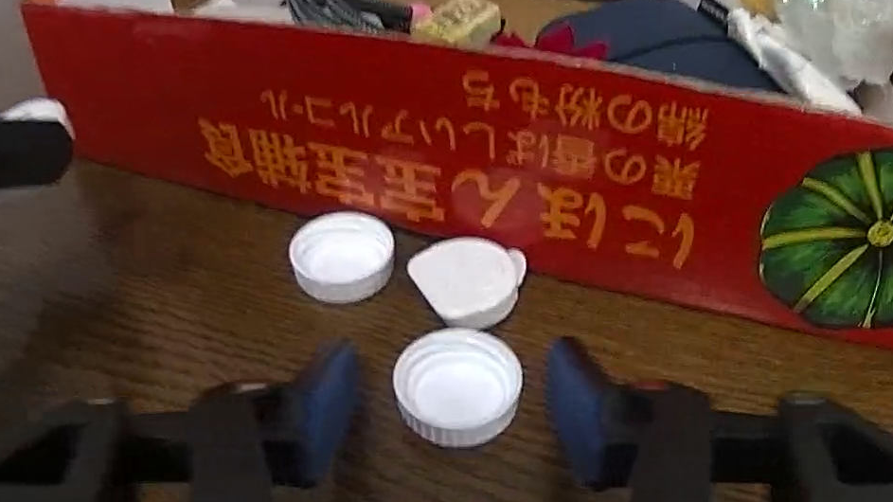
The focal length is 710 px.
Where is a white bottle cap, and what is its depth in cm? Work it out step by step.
Pixel: (459, 381)
Edge pixels: (394, 387), (521, 387)
Apparent span = 521 - 394 = 127 px
Actual span ≈ 3.0 cm
Distance = focal length * actual span / apparent span = 710 * 3.0 / 127 = 16.8 cm
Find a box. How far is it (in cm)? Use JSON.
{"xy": [759, 206], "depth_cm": 16.0}
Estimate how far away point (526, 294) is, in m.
0.20
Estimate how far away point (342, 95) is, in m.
0.19
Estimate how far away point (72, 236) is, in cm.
22.3
